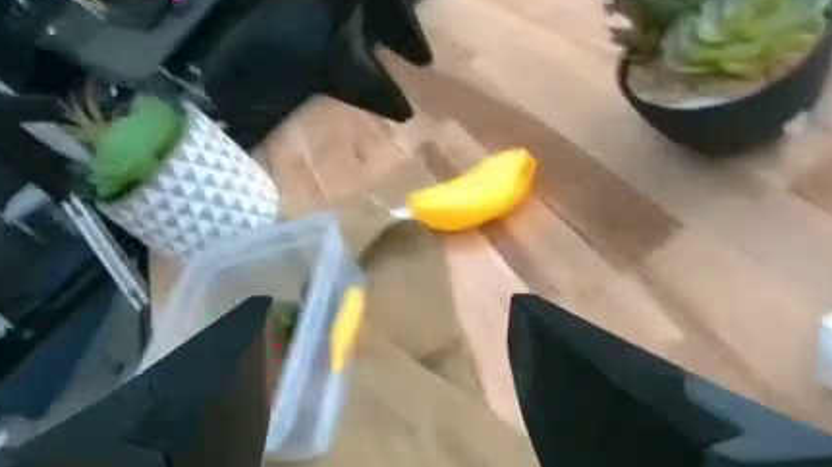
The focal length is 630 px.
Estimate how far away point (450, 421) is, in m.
0.35
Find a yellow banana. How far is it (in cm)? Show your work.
Pixel: (454, 205)
Opposite edges: (419, 221), (535, 168)
Size in pixels = sqrt((535 - 419)^2 + (221 - 168)^2) = 128 px
Real size ≈ 8.7 cm
Depth = focal length * real size / size in pixels = 630 * 8.7 / 128 = 42.8 cm
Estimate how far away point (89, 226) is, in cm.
68.7
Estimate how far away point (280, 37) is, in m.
0.27
